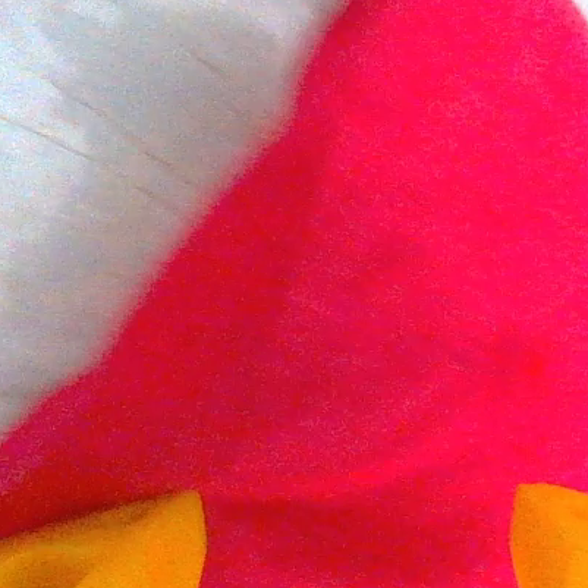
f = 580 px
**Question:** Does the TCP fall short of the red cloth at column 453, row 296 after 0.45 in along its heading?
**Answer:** yes

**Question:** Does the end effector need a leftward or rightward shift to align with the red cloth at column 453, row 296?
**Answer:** right

